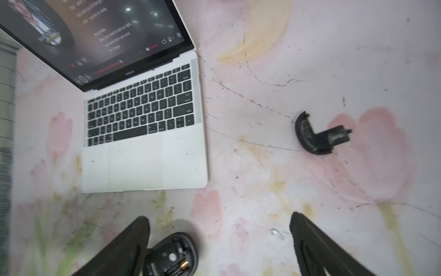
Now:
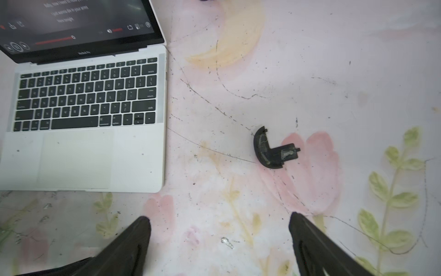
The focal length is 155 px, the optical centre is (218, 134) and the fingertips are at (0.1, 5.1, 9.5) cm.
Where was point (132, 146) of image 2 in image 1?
[177, 148]
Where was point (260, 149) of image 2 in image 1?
[304, 136]
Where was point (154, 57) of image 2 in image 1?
[187, 64]
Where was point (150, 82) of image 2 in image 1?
[186, 87]
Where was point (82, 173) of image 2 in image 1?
[140, 175]
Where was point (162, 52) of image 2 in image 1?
[193, 58]
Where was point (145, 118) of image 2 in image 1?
[186, 121]
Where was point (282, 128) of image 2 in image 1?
[327, 111]
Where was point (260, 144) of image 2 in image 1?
[303, 131]
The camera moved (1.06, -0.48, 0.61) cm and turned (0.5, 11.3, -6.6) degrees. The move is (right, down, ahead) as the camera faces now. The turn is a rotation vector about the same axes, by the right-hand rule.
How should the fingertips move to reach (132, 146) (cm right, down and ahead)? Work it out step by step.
Same point in image 1: (177, 148)
Lens distortion: small
Corrected for the turn = (177, 148) rotated by (-0.5, -11.3, 6.6) degrees = (140, 143)
Parallax in x = 140 − 132 = 8 px, too small to triangulate
Depth by eye ≈ 23.4 cm
Right of the camera = (x − centre x) × depth / focal length = (132 − 218) × 23.4 / 155 = -13.0 cm
Down from the camera = (y − centre y) × depth / focal length = (146 − 134) × 23.4 / 155 = 1.8 cm
From the fingertips = (right, down, depth) − fingertips = (-13.0, 1.8, 23.4) − (0.1, 5.1, 9.5) = (-13.1, -3.3, 13.9) cm
Would closing now pinch that exact spot? no
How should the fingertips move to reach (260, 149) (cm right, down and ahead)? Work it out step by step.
Same point in image 1: (304, 136)
Lens distortion: small
Corrected for the turn = (304, 136) rotated by (-0.5, -11.3, 6.6) degrees = (267, 145)
Parallax in x = 267 − 260 = 7 px, too small to triangulate
Depth by eye ≈ 20.8 cm
Right of the camera ≈ 5.7 cm
Down from the camera ≈ 1.8 cm
From the fingertips = (right, down, depth) − fingertips = (5.7, 1.8, 20.8) − (0.1, 5.1, 9.5) = (5.6, -3.3, 11.3) cm
Would closing now pinch that exact spot? no
